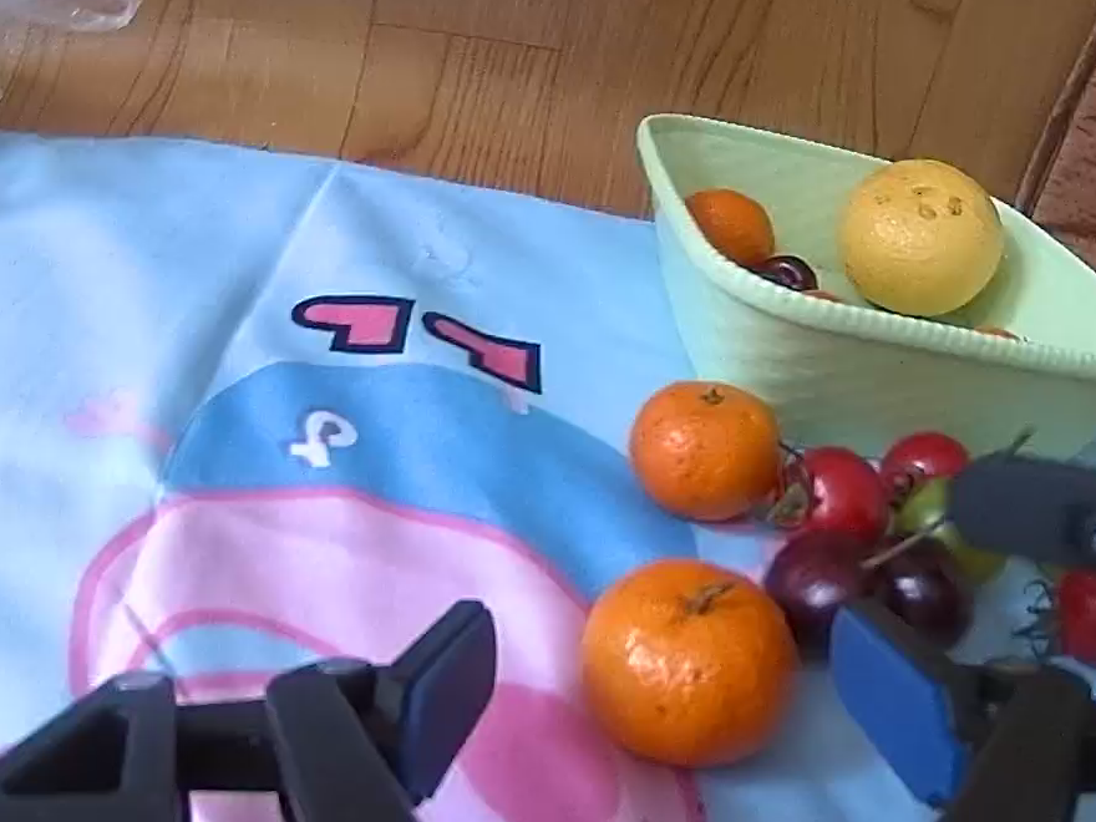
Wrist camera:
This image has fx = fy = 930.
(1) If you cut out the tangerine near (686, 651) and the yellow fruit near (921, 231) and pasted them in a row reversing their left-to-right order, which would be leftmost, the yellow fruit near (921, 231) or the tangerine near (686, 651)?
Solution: The yellow fruit
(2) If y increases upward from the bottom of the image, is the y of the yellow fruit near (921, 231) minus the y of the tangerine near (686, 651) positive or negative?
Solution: Positive
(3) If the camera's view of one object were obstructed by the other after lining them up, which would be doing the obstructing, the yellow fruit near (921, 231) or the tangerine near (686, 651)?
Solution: The tangerine
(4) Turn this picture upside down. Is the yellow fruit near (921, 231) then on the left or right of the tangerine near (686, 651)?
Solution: Left
